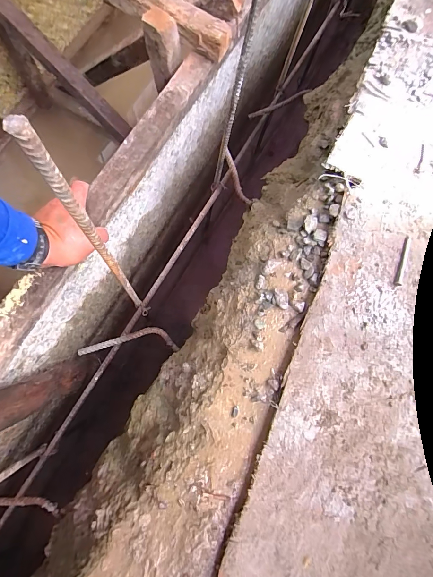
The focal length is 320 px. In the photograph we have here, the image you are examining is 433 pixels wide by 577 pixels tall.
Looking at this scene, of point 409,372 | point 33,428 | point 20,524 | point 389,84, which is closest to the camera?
point 409,372

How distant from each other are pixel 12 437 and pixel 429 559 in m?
0.709

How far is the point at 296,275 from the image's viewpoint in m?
0.434

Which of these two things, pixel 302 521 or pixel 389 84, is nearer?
pixel 302 521

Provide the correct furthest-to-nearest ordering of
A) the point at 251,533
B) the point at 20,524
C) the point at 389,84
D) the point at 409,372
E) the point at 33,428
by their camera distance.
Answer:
the point at 20,524 → the point at 33,428 → the point at 389,84 → the point at 409,372 → the point at 251,533

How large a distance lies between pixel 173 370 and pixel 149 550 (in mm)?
208

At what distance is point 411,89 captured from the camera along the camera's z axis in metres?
0.485

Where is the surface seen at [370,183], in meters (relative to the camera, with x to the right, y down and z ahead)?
(0.217, -0.148, 0.447)

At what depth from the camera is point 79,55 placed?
101.2 centimetres

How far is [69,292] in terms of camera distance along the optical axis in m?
0.537

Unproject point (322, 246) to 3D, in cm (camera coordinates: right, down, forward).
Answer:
(14.6, -5.8, 43.9)

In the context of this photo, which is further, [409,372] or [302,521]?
[409,372]

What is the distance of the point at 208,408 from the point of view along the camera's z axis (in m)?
0.398

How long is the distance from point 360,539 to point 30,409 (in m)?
0.463

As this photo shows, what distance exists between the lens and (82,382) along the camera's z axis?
1.949ft

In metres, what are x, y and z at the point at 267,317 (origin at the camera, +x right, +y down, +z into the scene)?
(0.068, 0.039, 0.422)

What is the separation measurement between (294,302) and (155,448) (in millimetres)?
261

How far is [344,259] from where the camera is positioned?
0.423m

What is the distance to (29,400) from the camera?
46.9 cm

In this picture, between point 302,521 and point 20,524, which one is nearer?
point 302,521

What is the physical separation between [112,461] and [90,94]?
0.807 m

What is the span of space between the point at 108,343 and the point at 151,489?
0.237 metres

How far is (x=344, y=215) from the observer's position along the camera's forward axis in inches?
17.14
